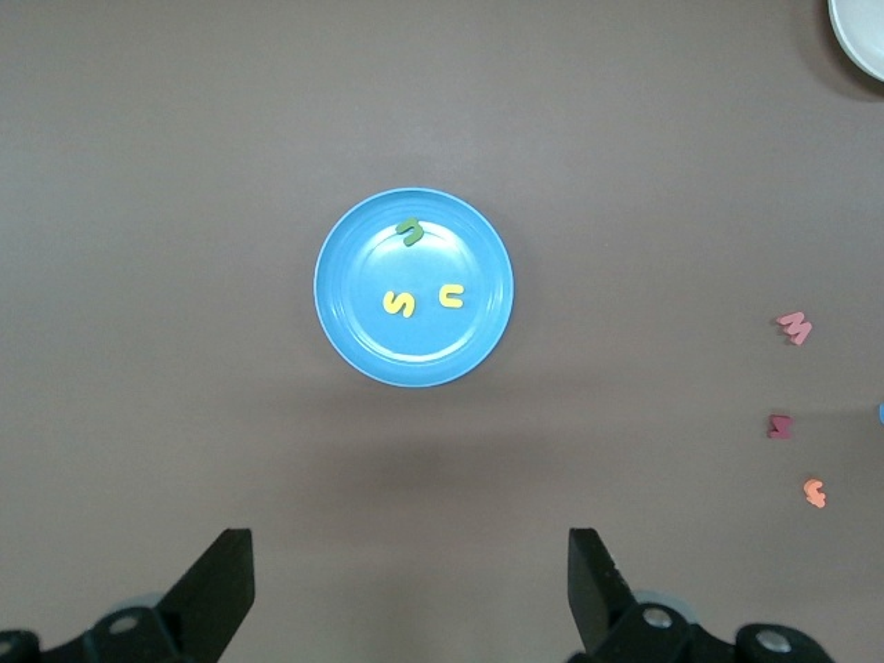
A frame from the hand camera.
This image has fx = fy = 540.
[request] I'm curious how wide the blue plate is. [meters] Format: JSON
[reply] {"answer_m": 0.198}
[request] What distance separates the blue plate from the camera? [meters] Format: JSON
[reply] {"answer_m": 0.547}
